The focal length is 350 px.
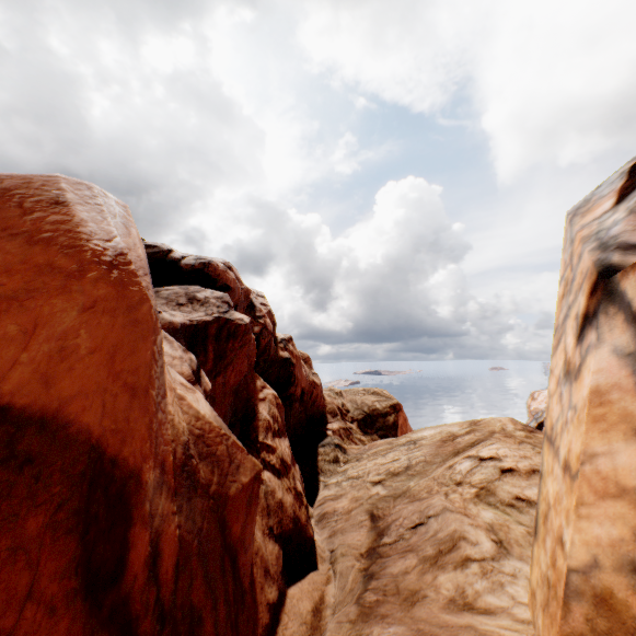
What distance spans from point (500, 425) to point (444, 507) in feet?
22.7

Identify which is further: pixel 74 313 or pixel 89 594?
pixel 74 313

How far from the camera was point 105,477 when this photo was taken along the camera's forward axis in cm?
152

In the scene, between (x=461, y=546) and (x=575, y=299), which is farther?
(x=461, y=546)

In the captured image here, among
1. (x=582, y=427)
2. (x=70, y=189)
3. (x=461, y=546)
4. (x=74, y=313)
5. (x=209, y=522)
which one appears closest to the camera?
(x=74, y=313)

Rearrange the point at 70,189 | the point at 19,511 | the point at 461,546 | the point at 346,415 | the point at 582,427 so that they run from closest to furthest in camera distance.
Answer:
the point at 19,511 < the point at 70,189 < the point at 582,427 < the point at 461,546 < the point at 346,415

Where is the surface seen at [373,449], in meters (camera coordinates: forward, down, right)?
(18.89, 7.21, 3.07)

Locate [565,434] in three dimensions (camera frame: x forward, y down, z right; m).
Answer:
(5.53, 1.90, 4.04)

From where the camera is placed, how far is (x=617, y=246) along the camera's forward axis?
551cm

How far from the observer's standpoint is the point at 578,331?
5.88 metres

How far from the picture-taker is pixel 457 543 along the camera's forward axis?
7.73 m

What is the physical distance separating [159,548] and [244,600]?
1320 millimetres

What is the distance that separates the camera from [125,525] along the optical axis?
1.52 metres

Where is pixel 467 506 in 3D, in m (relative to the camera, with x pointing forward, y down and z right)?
(9.88, 5.47, 4.35)

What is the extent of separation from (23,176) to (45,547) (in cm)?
232

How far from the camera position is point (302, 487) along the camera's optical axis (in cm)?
1324

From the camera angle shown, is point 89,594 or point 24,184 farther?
point 24,184

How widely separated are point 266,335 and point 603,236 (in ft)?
50.4

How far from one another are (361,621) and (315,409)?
17781mm

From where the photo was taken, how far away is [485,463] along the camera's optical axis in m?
11.8

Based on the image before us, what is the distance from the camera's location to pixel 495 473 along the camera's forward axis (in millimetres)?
11184

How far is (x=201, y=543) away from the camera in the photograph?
2.14m

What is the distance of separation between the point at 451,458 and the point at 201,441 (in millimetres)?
12912
